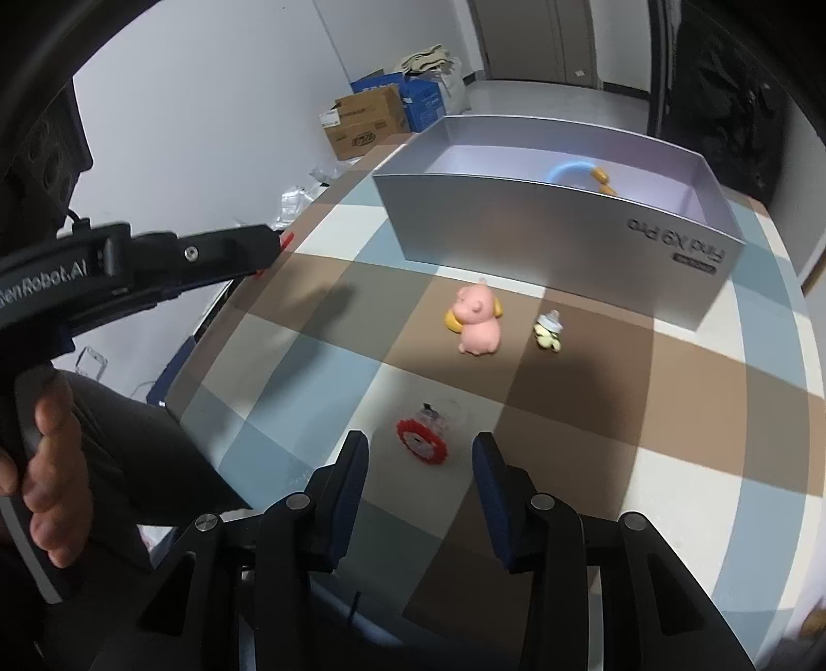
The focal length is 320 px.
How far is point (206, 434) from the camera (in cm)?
16.3
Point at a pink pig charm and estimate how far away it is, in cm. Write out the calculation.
Pixel: (477, 308)
Endpoints: (471, 285), (484, 353)
Size in the image = √((484 - 471)² + (353 - 285)²) = 69 px
Actual size ≈ 3.1 cm
Depth = focal length · actual size / size in the image = 320 · 3.1 / 69 = 14.4 cm
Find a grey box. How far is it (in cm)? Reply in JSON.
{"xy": [469, 198], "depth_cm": 13.2}
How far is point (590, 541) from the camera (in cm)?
6.0
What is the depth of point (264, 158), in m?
0.80
